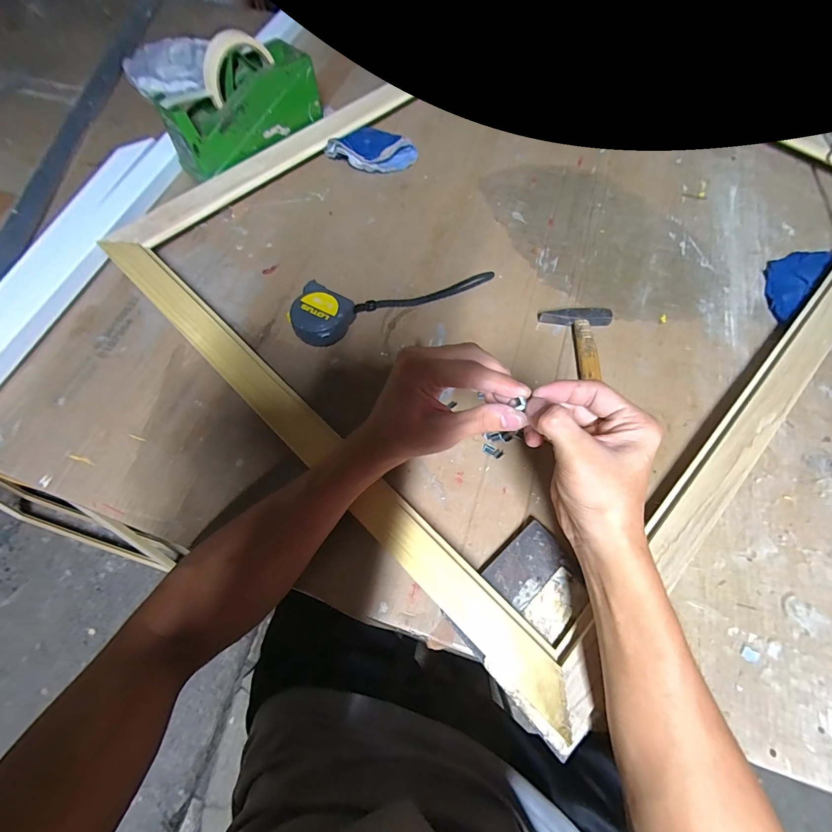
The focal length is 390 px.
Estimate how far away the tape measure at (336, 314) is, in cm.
45.3
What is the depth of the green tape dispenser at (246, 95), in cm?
51.5
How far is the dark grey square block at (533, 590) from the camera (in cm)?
33.7
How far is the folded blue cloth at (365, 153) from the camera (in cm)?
55.1
